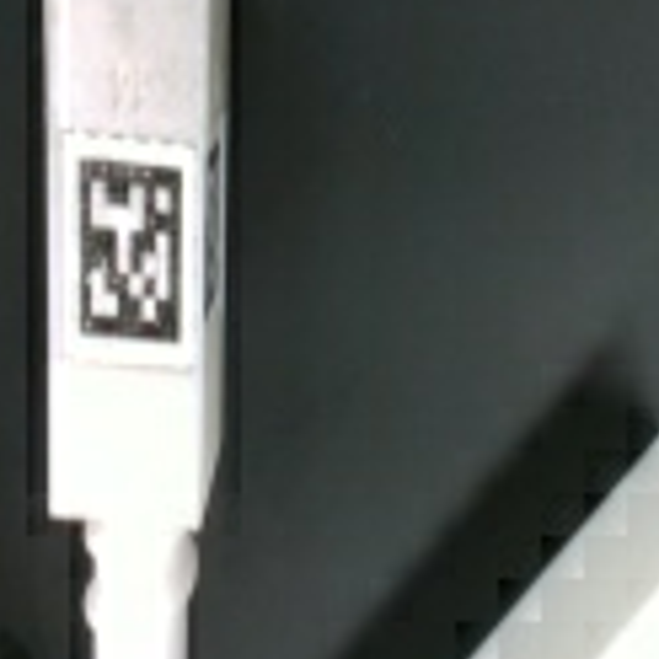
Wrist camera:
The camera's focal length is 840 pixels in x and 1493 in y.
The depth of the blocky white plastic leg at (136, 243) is 6.5 inches.
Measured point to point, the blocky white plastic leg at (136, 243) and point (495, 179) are 3.2 inches apart.
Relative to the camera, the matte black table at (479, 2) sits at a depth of 7.3 inches.
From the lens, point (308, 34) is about 7.4 inches away.
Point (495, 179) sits 7.5 inches from the camera.
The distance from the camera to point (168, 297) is 6.5 inches.
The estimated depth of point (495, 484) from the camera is 7.9 inches.
